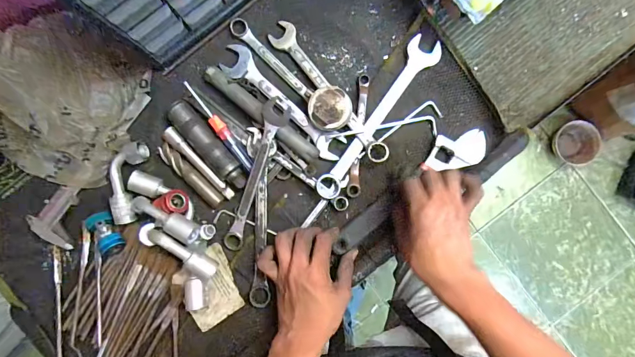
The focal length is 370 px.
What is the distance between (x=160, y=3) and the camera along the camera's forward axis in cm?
38.9

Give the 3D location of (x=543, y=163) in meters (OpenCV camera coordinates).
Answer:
(0.755, -0.050, 1.222)

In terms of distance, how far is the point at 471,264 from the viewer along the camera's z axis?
40.4cm

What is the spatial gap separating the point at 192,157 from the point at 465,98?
363 millimetres

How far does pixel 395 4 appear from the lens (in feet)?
1.59

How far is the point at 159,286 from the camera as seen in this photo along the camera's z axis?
47.3 cm

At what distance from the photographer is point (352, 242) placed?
1.574 feet

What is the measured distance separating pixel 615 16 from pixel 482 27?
180mm

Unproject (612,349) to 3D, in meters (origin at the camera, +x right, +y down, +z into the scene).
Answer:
(0.963, 0.557, 1.195)

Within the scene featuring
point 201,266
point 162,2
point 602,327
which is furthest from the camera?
point 602,327

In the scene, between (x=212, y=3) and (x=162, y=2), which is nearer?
(x=162, y=2)

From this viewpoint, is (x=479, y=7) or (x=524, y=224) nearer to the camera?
(x=479, y=7)

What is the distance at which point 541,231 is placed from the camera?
47.69 inches

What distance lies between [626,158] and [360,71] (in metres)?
1.20

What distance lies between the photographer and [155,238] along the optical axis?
1.462ft

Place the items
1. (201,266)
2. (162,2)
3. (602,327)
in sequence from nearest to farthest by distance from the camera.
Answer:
(162,2) < (201,266) < (602,327)

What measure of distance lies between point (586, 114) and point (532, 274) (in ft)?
1.80

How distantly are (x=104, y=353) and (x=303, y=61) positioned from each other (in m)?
0.45

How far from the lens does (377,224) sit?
1.579 feet

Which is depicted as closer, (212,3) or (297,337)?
(297,337)

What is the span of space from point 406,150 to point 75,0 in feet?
1.25

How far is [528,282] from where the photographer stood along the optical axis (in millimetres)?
1208

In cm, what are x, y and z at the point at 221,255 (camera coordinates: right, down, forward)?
(-12.6, 10.1, 47.8)
